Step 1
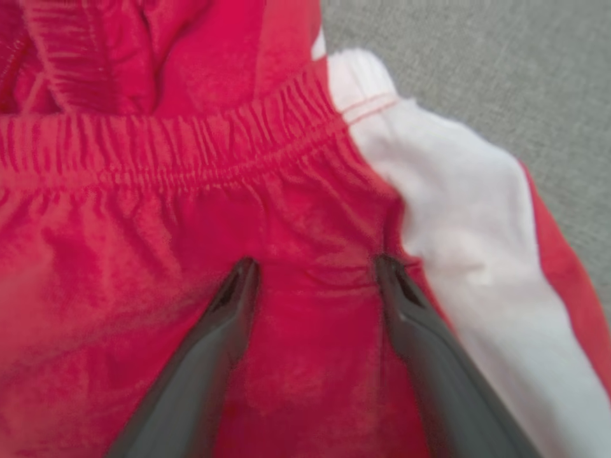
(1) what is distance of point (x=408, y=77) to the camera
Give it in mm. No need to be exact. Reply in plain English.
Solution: I'd estimate 90 mm.
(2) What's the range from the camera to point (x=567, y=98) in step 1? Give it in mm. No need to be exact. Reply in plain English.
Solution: 85 mm or so.
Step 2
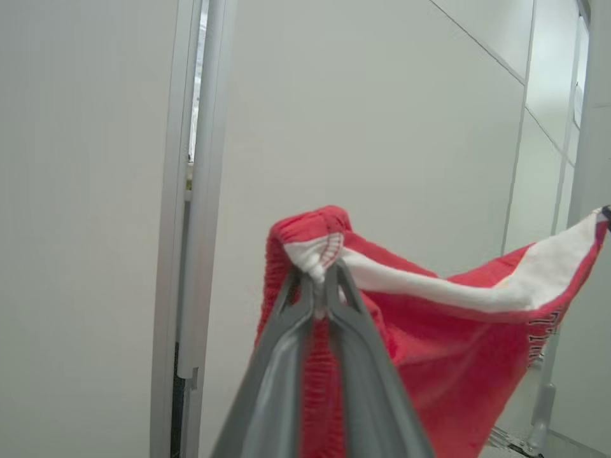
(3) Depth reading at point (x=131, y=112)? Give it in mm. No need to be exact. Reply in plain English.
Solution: Somewhere near 403 mm.
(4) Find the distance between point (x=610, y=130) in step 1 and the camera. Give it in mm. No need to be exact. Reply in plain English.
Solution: The depth is 83 mm.
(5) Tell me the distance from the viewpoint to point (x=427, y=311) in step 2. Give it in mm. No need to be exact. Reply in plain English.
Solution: It's 133 mm away.
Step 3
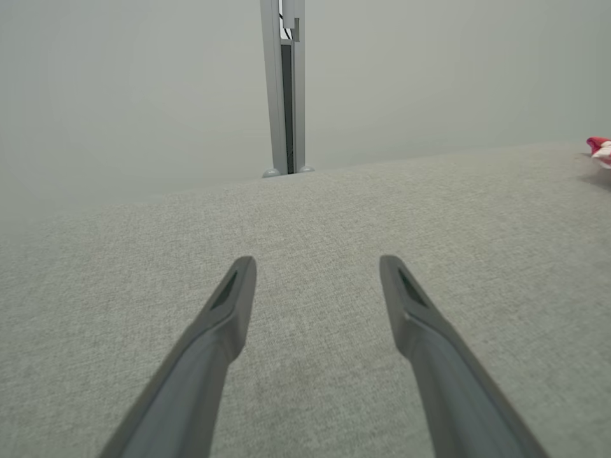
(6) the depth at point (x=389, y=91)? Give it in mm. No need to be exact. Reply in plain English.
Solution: Close to 648 mm.
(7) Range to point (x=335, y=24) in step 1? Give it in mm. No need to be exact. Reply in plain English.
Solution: Estimated at 94 mm.
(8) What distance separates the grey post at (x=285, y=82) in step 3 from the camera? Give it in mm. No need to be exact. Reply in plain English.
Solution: Roughly 605 mm from the viewpoint.
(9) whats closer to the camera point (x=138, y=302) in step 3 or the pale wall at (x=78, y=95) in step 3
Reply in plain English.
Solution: Point (x=138, y=302) in step 3 is the nearer one.
